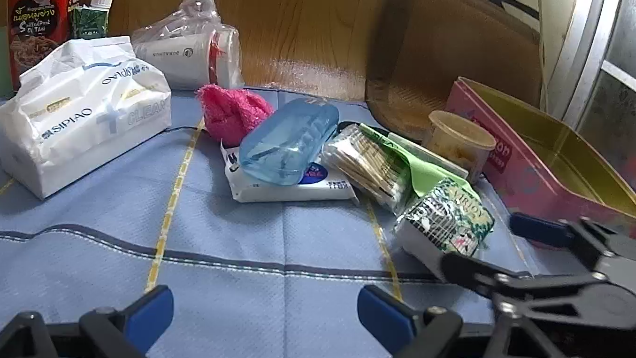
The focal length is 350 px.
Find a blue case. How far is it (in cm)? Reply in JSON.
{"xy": [287, 143], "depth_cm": 25.8}
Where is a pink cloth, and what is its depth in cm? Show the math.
Location: (231, 112)
Edge pixels: (205, 130), (247, 90)
Apparent span = √((247 − 205)² + (130 − 90)²) = 58 px
Actual span ≈ 5.3 cm
Depth = focal length × actual span ÷ apparent span = 350 × 5.3 ÷ 58 = 32.0 cm
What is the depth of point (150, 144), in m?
0.31
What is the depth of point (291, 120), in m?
0.28
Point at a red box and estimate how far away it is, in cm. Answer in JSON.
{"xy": [43, 13], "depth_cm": 31.2}
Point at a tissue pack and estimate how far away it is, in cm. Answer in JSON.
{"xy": [445, 225], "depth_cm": 21.8}
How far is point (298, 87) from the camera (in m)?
0.50
